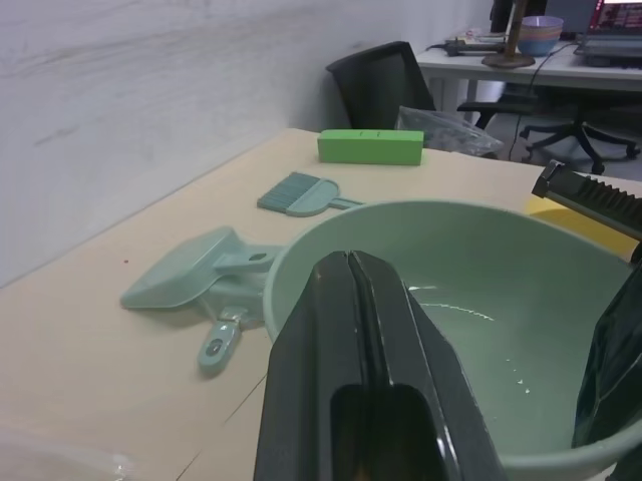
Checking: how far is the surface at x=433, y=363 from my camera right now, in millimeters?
Its depth is about 62 millimeters.
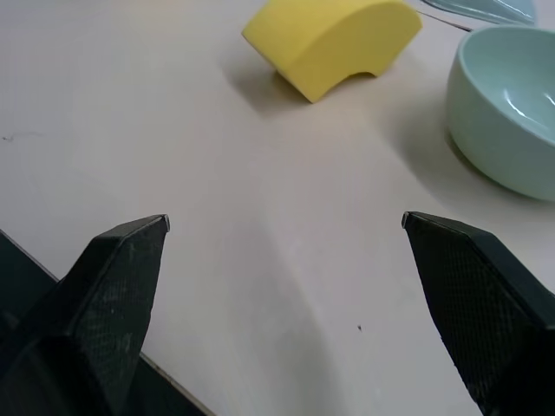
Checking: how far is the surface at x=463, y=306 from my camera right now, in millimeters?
Its depth is about 72 millimeters.
